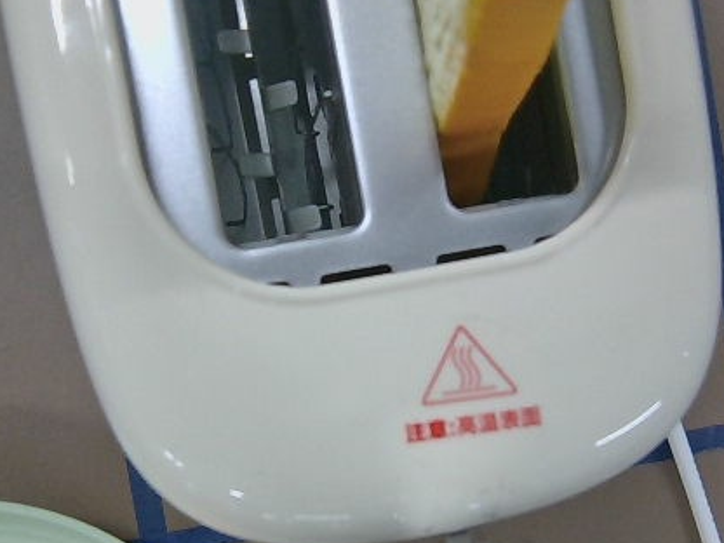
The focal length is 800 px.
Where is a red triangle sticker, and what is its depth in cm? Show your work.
Pixel: (465, 375)
Opposite edges: (439, 363), (505, 396)
Apparent size = sqrt((505 - 439)^2 + (396 - 363)^2) = 74 px
Actual size ≈ 1.4 cm
Distance from the camera = focal length * actual size / apparent size = 800 * 1.4 / 74 = 15.1 cm
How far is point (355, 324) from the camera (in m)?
0.146
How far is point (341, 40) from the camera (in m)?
0.151
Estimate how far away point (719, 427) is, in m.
0.318
